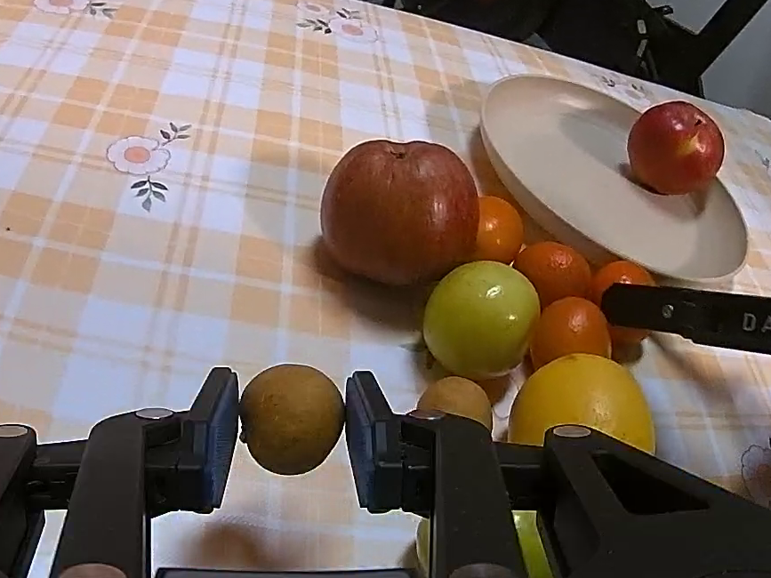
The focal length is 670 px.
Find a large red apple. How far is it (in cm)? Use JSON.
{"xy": [397, 205], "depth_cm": 25.5}
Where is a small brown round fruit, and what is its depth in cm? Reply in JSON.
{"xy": [293, 413], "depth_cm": 14.4}
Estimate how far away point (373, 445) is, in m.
0.11
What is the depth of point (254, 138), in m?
0.35
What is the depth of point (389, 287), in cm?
29.2
